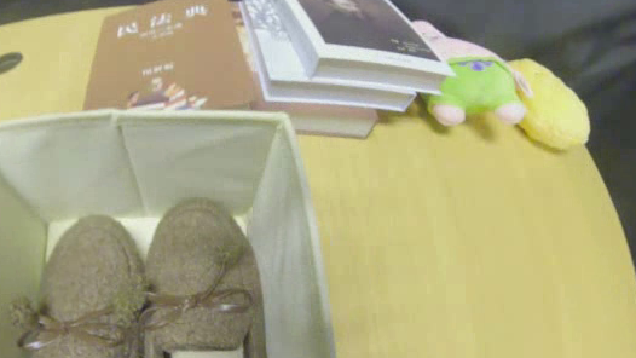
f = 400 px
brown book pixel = x=171, y=51
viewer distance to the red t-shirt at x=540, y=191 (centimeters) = No red t-shirt in view.
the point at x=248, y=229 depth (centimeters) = 32
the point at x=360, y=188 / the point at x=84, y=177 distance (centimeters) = 28
